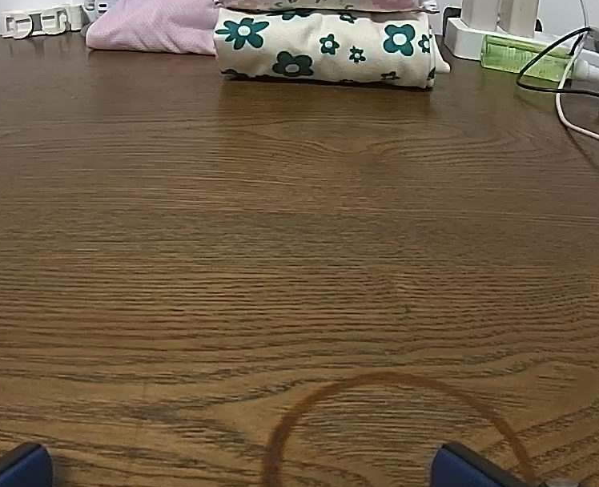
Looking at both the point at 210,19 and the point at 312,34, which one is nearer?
the point at 312,34

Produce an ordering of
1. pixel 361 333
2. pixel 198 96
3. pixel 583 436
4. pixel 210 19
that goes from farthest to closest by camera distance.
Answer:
pixel 210 19
pixel 198 96
pixel 361 333
pixel 583 436

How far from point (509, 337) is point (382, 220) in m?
0.09

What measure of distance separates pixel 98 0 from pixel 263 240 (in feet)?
1.56

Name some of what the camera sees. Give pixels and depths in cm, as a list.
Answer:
- bench (163, 245): 24.6 cm

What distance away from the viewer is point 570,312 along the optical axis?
22.4 cm

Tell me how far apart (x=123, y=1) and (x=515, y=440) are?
532 mm

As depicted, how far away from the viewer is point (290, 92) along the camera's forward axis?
16.72 inches

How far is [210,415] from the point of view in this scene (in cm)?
17.0

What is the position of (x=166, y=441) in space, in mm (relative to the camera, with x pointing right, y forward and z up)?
(-38, 160, -56)

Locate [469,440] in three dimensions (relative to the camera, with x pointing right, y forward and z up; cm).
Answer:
(5.2, 16.7, -5.7)

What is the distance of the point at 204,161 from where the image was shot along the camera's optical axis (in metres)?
0.32

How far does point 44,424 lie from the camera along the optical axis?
0.529ft

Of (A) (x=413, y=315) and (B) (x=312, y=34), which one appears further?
(B) (x=312, y=34)

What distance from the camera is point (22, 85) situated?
44.4 cm

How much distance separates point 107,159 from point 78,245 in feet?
0.29

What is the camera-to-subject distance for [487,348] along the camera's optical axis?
20.4 cm

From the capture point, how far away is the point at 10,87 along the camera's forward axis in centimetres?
44.3
